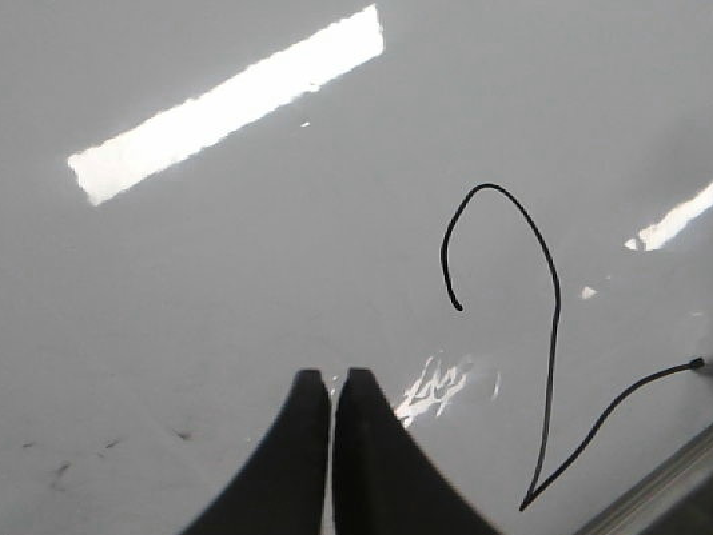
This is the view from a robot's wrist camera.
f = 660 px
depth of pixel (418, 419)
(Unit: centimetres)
Approximately 31.6 centimetres.
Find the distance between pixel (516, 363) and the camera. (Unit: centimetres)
About 33.3 centimetres from the camera.
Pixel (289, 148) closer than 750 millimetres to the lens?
Yes.
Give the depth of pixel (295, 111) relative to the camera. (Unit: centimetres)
The camera is 34.8 centimetres from pixel (295, 111).
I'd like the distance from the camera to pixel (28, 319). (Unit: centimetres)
I'd estimate 29.3 centimetres.
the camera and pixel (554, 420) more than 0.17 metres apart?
Yes.
